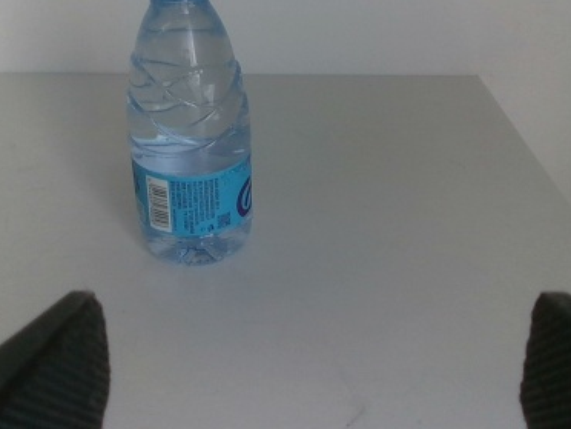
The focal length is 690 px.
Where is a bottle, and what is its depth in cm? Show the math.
Location: (186, 97)
Endpoints: (127, 112), (248, 104)
Apparent size = √((248 - 127)² + (112 - 104)²) = 121 px
True size ≈ 6.4 cm
Depth = focal length · true size / apparent size = 690 · 6.4 / 121 = 36.5 cm
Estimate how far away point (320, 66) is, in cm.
66.7
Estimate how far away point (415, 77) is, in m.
0.672
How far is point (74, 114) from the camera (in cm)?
57.9
